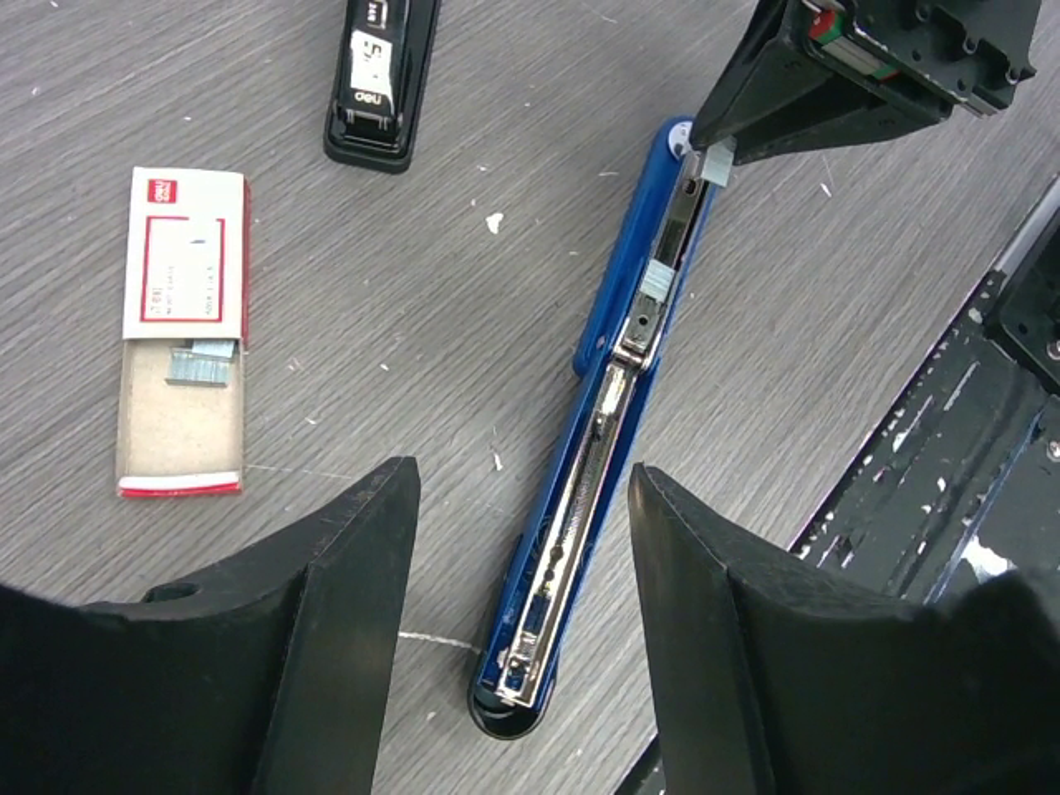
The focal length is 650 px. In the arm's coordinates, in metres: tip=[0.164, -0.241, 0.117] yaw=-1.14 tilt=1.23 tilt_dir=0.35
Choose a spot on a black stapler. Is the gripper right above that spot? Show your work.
Black stapler: pixel (388, 33)
Going straight down, the gripper lands at: (454, 533)
Error right in the picture ≈ -0.042 m
Error up in the picture ≈ 0.174 m
Picture right, in the arm's axes = (cos(yaw), sin(yaw)) = (cos(-1.14), sin(-1.14)) = (0.418, -0.909)
Picture up, in the arm's axes = (-sin(yaw), cos(yaw)) = (0.909, 0.418)
Move = error right · picture right + error up · picture up = -0.042 · (0.418, -0.909) + 0.174 · (0.909, 0.418) = (0.141, 0.111) m
Target = tip + move = (0.164, -0.241) + (0.141, 0.111) = (0.305, -0.130) m
Distance to move = √(0.141² + 0.111²) = 0.179 m
Lined up (within 0.02 m)? 0.179 ≥ 0.02, so no
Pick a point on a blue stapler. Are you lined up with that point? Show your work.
Blue stapler: pixel (616, 356)
Going straight down, the gripper lands at: (454, 533)
Error right in the picture ≈ 0.056 m
Error up in the picture ≈ 0.067 m
Picture right, in the arm's axes = (cos(yaw), sin(yaw)) = (cos(-1.14), sin(-1.14)) = (0.418, -0.909)
Picture up, in the arm's axes = (-sin(yaw), cos(yaw)) = (0.909, 0.418)
Move = error right · picture right + error up · picture up = 0.056 · (0.418, -0.909) + 0.067 · (0.909, 0.418) = (0.084, -0.023) m
Target = tip + move = (0.164, -0.241) + (0.084, -0.023) = (0.248, -0.264) m
Distance to move = √(0.084² + (-0.023)²) = 0.087 m
Lined up (within 0.02 m)? 0.087 ≥ 0.02, so no
